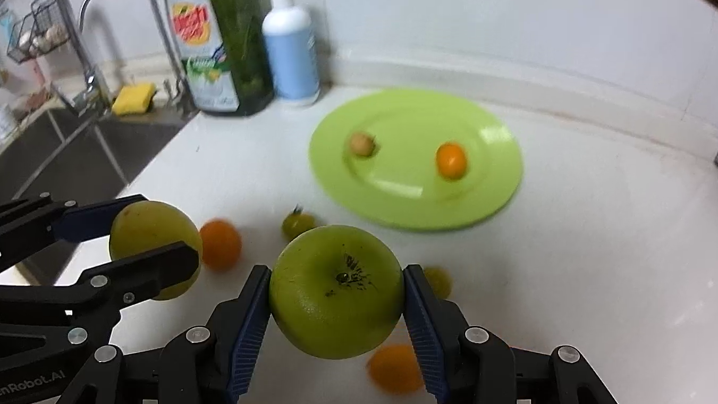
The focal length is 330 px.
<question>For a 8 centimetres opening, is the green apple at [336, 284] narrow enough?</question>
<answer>Yes</answer>
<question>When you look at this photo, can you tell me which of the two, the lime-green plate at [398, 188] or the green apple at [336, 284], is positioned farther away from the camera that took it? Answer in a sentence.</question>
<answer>Seen from the camera, of the lime-green plate at [398, 188] and the green apple at [336, 284] the further one is the lime-green plate.</answer>
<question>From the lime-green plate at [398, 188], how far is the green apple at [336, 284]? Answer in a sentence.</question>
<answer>The straight-line distance between the lime-green plate at [398, 188] and the green apple at [336, 284] is 21.6 centimetres.</answer>
